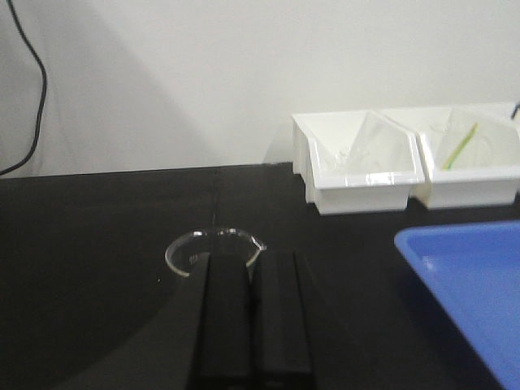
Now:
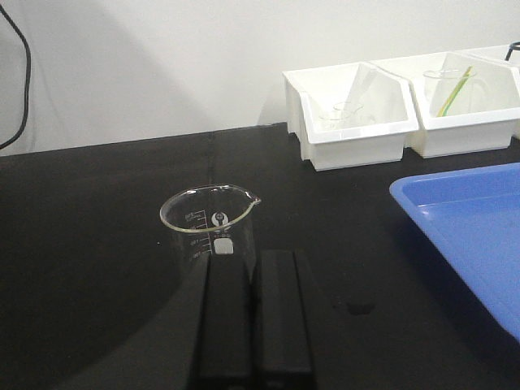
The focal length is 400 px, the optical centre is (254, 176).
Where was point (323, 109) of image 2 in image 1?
[329, 152]
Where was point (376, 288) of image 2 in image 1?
[379, 345]
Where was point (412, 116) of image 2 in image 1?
[418, 168]
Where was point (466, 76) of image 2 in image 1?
[472, 132]
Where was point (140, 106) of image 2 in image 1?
[149, 138]
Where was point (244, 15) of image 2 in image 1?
[258, 58]
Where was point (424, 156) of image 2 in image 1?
[429, 208]
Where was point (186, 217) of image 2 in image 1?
[190, 260]
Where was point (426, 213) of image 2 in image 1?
[430, 266]
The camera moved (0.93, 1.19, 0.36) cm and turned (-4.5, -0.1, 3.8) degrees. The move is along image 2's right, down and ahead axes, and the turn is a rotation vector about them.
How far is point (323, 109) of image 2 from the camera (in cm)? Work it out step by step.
Same point in image 1: (329, 152)
Lens distortion: small
Without the rotation = (329, 152) rotated by (4.5, 0.1, -3.8) degrees = (328, 115)
Disparity in y = 115 - 109 = 6 px, too small to triangulate
Estimated depth ≈ 75.8 cm
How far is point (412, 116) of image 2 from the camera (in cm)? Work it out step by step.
Same point in image 1: (418, 168)
Lens distortion: small
Without the rotation = (418, 168) rotated by (4.5, 0.1, -3.8) degrees = (418, 125)
Disparity in y = 125 - 116 = 9 px, too small to triangulate
Estimated depth ≈ 55.9 cm
